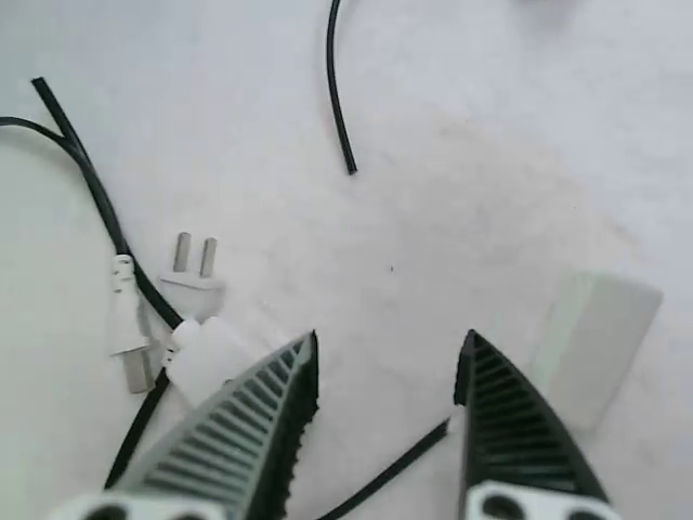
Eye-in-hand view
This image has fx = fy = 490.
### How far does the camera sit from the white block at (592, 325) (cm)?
approximately 15.6 centimetres

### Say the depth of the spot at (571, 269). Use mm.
approximately 158 millimetres

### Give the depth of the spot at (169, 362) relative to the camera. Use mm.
approximately 172 millimetres

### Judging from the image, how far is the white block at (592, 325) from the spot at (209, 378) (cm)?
approximately 12.4 centimetres

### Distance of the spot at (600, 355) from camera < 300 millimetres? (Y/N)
Y

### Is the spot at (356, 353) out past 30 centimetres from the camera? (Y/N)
N

